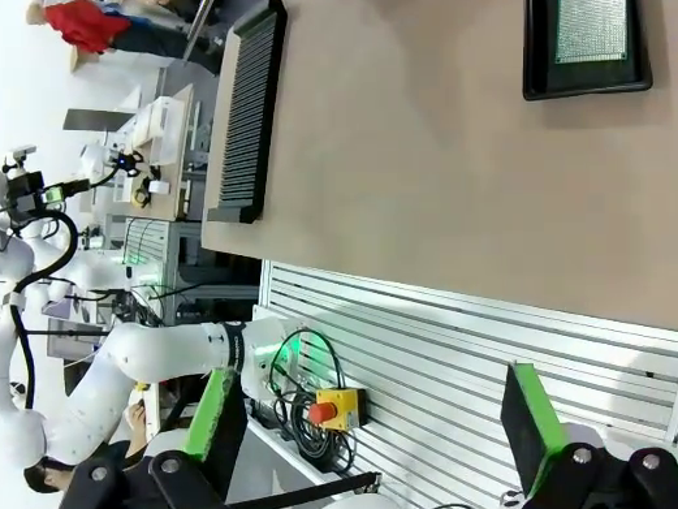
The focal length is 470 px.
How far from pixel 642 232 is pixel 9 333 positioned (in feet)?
3.493

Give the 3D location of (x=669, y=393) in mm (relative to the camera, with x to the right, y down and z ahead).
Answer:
(387, 168, 438)

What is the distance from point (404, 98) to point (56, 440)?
35.62 inches

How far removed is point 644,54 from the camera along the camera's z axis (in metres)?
0.322

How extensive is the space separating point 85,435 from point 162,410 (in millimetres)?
1276

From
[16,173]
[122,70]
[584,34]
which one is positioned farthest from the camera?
[122,70]

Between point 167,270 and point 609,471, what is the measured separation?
2076 mm

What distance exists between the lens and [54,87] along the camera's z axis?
3975 millimetres

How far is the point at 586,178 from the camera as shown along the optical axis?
0.405 meters

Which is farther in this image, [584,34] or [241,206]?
[241,206]

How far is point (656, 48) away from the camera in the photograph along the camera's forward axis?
13.29 inches

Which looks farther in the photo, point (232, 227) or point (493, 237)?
point (232, 227)

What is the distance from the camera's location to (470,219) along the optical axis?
0.519 meters

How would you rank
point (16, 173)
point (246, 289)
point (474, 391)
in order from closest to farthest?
point (474, 391) → point (16, 173) → point (246, 289)

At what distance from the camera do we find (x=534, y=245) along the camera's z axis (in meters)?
0.451

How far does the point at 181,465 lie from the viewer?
3.47 inches

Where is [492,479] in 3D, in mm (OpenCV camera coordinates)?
(230, 344, 629)

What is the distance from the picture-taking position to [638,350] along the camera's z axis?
0.478m

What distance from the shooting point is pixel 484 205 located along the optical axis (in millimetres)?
503

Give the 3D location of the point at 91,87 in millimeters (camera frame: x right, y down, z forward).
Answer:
(-2608, -1720, 4223)

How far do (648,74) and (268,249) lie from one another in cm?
70.9

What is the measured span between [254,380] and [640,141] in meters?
0.911

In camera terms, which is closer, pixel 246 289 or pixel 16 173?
pixel 16 173
